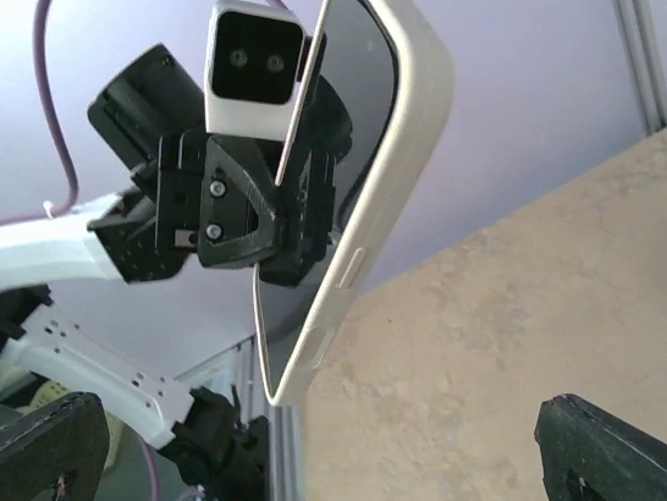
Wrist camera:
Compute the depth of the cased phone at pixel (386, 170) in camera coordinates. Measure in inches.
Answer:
Around 4.1in.
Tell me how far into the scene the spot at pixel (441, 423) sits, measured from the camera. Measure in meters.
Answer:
It's about 0.536m away.
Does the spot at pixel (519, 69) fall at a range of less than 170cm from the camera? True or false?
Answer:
True
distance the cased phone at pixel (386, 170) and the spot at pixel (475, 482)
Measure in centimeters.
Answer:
I get 45.4cm.
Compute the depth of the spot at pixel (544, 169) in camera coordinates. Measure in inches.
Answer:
It's about 31.4in away.
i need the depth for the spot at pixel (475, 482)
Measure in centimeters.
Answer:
I'd say 46.5cm.
